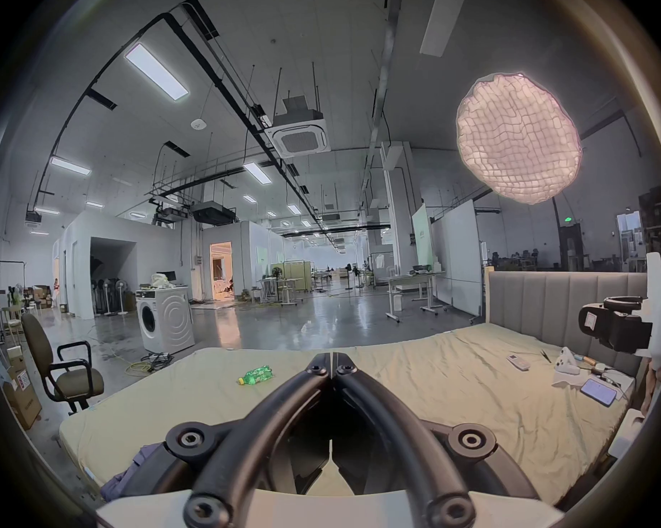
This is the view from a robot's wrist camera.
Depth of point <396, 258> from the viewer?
247 in or so.
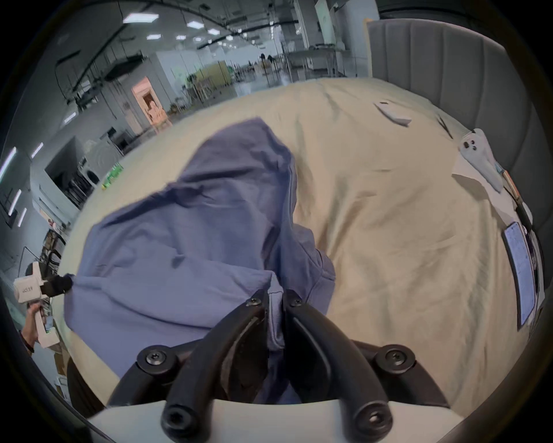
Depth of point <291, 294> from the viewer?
4 in or so.
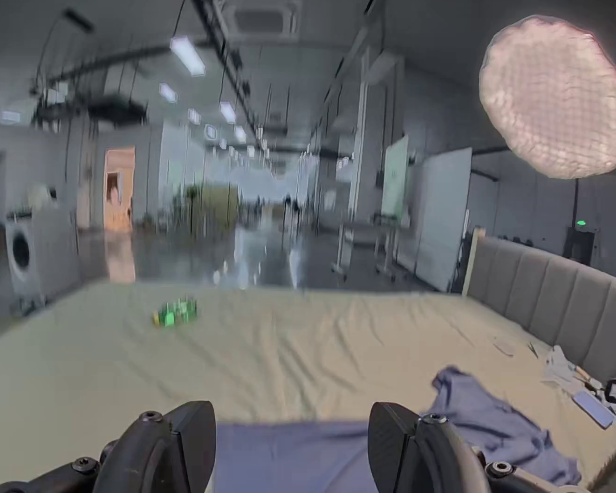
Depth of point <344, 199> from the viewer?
298 in or so.
